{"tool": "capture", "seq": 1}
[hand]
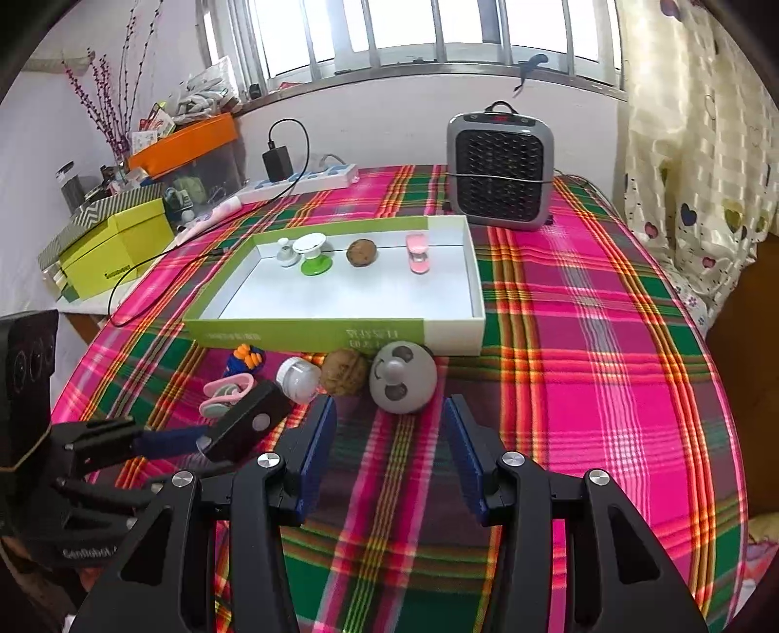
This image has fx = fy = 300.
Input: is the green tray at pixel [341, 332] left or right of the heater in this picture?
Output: Left.
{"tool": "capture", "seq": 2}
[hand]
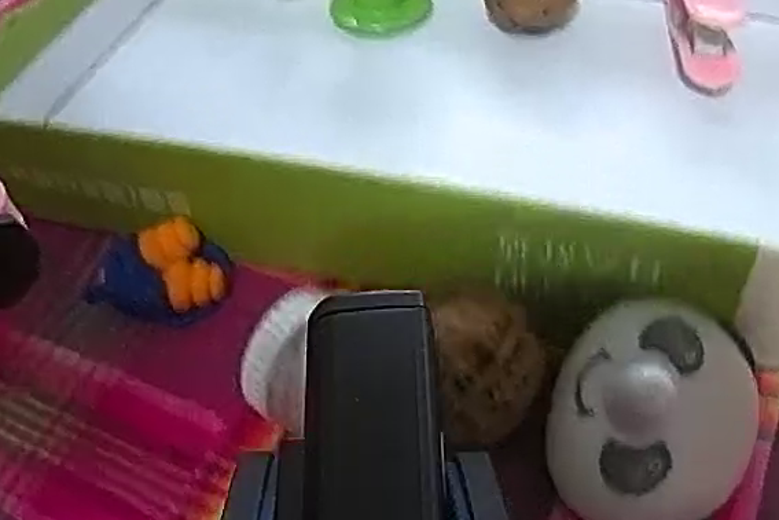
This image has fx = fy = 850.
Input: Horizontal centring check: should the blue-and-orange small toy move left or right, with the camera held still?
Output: Right.
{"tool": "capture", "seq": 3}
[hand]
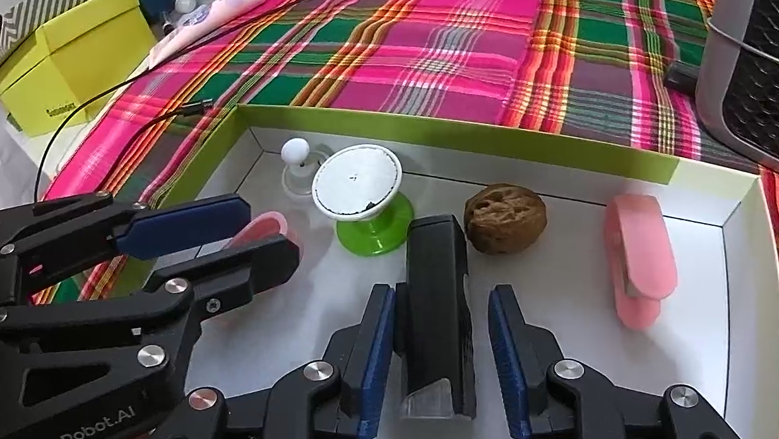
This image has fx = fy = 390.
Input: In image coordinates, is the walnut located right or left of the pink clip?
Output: Left.
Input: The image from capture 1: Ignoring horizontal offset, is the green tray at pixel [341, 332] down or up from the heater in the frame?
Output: Down.
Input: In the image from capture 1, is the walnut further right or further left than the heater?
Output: Left.
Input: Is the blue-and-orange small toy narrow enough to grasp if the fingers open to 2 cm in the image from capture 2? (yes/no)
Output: No.
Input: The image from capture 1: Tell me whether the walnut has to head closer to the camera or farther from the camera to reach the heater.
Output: Farther.
